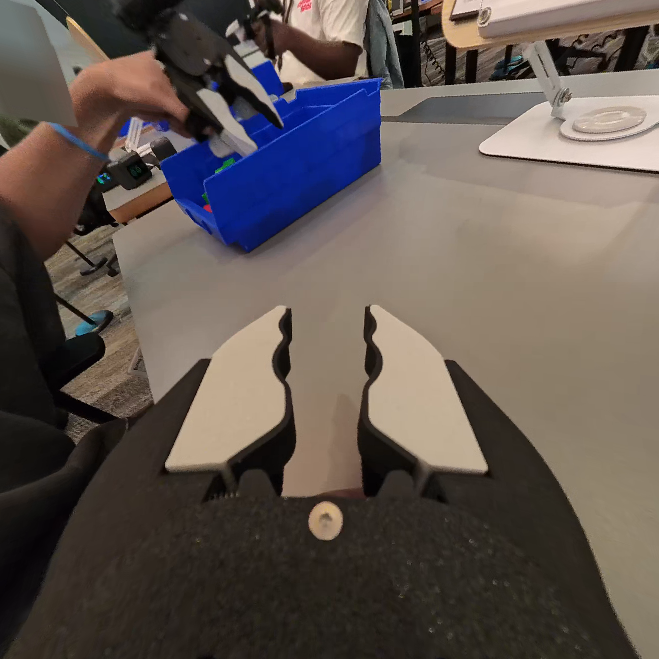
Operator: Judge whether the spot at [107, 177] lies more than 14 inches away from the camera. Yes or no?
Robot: yes
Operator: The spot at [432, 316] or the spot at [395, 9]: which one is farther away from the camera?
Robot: the spot at [395, 9]
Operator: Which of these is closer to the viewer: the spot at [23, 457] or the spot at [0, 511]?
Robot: the spot at [0, 511]
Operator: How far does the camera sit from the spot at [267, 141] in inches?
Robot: 19.8 inches
